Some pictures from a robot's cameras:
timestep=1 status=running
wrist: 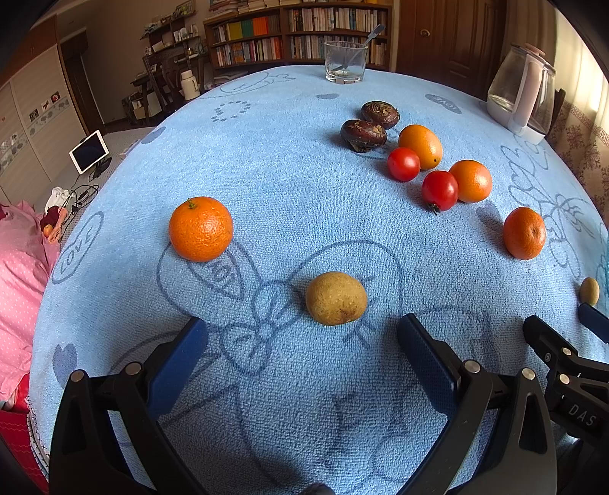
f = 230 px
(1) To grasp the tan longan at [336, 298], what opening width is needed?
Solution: 2.7 cm
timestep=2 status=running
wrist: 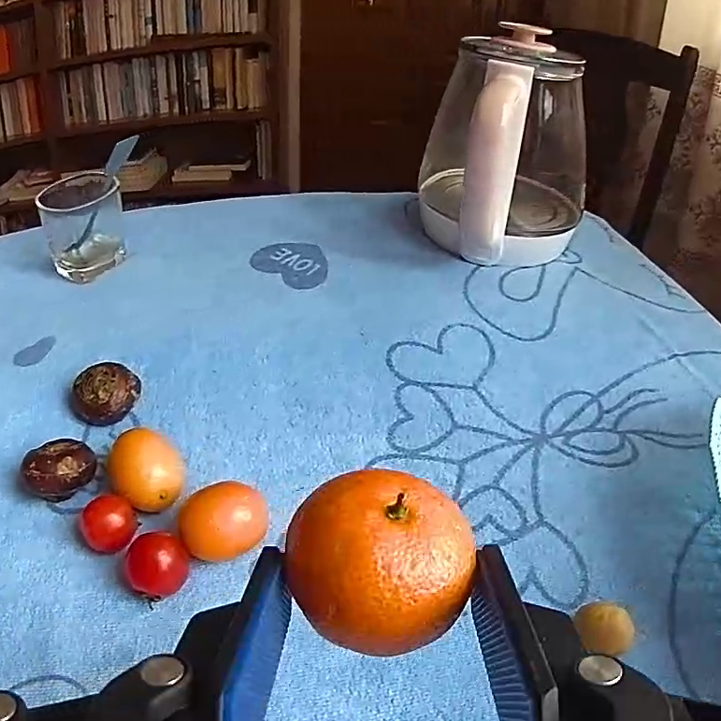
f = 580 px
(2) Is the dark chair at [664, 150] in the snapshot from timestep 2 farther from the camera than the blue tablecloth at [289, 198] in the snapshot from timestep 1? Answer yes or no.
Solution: Yes
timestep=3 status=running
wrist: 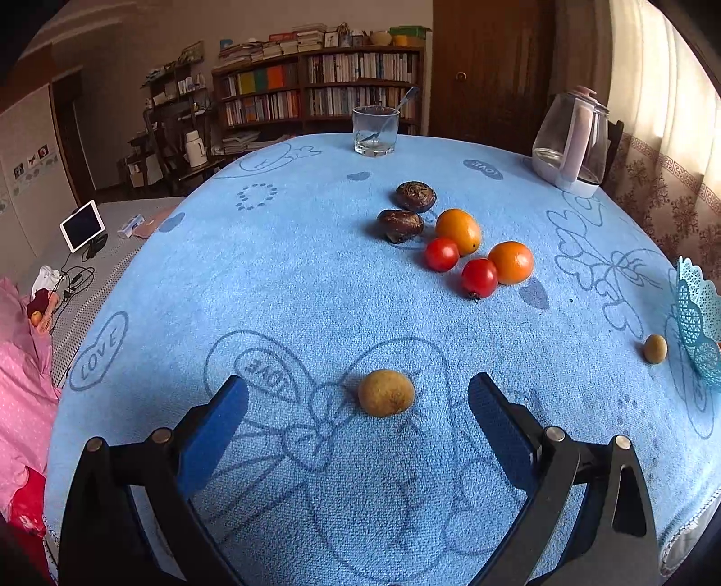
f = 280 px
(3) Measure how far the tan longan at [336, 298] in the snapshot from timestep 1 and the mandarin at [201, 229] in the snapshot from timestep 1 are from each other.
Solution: 7.6 cm
